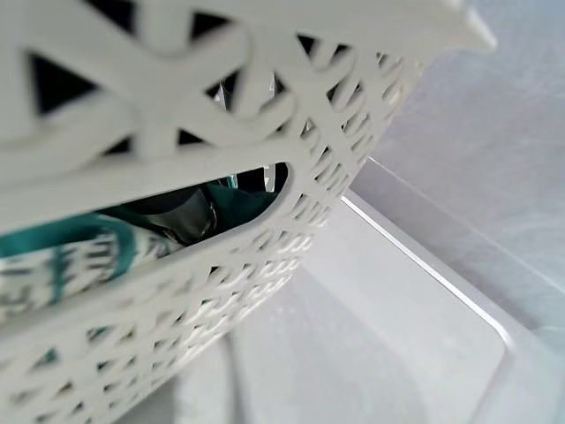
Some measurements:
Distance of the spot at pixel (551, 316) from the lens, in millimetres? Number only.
218
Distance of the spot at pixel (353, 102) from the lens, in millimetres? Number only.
67
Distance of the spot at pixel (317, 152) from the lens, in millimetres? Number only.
73
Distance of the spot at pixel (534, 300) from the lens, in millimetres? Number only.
225
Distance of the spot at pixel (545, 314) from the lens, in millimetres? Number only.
221
